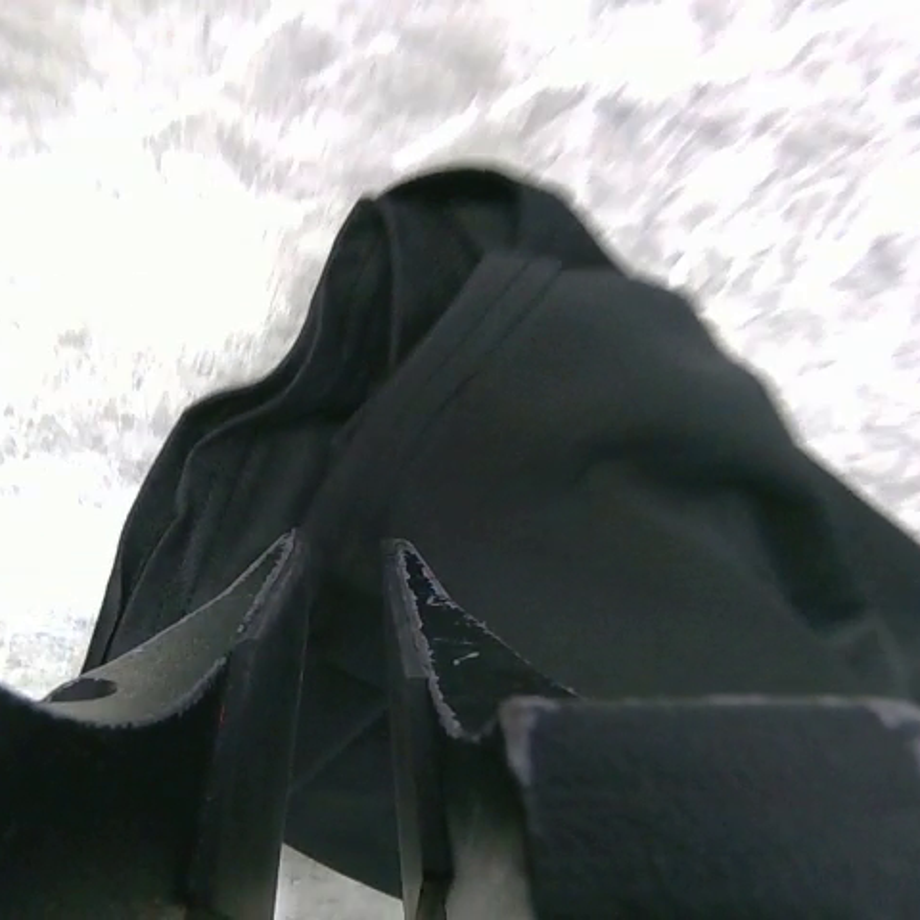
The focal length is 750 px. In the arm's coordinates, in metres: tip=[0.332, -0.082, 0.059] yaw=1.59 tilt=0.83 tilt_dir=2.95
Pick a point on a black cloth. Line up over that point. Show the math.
Black cloth: at (489, 397)
Going straight down, the gripper lands at: (320, 528)
Error right in the image ≈ 0.040 m
Error up in the image ≈ 0.032 m
Image right, in the arm's axes = (cos(yaw), sin(yaw)) = (cos(1.59), sin(1.59)) = (-0.019, 1.000)
Image up, in the arm's axes = (-sin(yaw), cos(yaw)) = (-1.000, -0.019)
Move = error right × image right + error up × image up = 0.040 × (-0.019, 1.000) + 0.032 × (-1.000, -0.019) = (-0.033, 0.039) m
Goal = tip + move = (0.332, -0.082) + (-0.033, 0.039) = (0.299, -0.043) m
Distance to move = √((-0.033)² + 0.039²) = 0.051 m
Lined up before the move (within 0.02 m)? 0.051 ≥ 0.02, so no
